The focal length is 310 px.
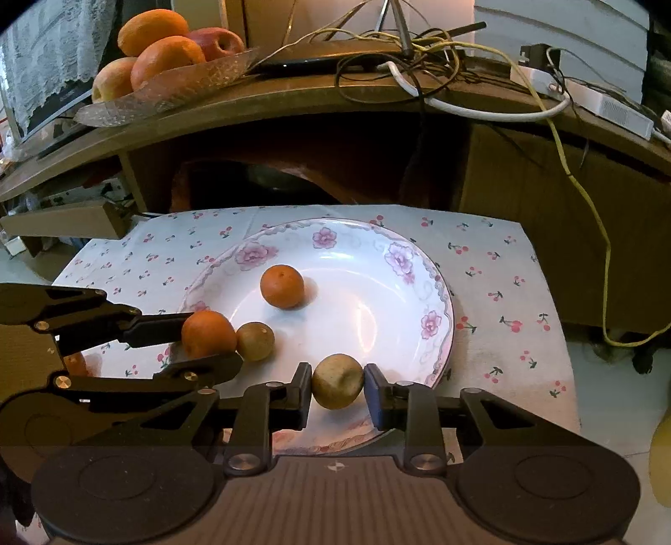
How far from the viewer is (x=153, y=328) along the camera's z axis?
15.3 centimetres

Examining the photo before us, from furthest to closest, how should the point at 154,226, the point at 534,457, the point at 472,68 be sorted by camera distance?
the point at 472,68, the point at 154,226, the point at 534,457

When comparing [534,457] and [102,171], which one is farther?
[102,171]

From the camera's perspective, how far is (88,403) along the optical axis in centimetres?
8.2

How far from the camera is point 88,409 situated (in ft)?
0.260

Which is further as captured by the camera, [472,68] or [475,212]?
[472,68]

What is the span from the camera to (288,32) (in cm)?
39.2

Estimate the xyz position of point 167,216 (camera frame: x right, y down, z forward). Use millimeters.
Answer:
(-216, -99, 341)

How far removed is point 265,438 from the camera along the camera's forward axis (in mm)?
65

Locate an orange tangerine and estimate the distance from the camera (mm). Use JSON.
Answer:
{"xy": [209, 334], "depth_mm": 163}

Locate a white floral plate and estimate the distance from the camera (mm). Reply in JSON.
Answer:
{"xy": [378, 302], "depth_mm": 216}

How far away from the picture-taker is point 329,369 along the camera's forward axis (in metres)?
0.134

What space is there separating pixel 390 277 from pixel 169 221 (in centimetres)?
28.3

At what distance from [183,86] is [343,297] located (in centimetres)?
25.4

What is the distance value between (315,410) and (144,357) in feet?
0.498

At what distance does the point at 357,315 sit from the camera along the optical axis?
21.3 centimetres

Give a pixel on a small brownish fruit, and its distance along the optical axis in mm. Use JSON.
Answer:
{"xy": [256, 341], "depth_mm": 183}

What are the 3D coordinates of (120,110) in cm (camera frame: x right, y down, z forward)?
(-22.4, -19.0, 21.7)

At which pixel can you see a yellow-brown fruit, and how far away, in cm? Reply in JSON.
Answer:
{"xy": [338, 380], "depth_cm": 13.1}

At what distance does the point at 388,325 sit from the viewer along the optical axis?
20.3 centimetres

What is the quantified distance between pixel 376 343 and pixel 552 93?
382 millimetres
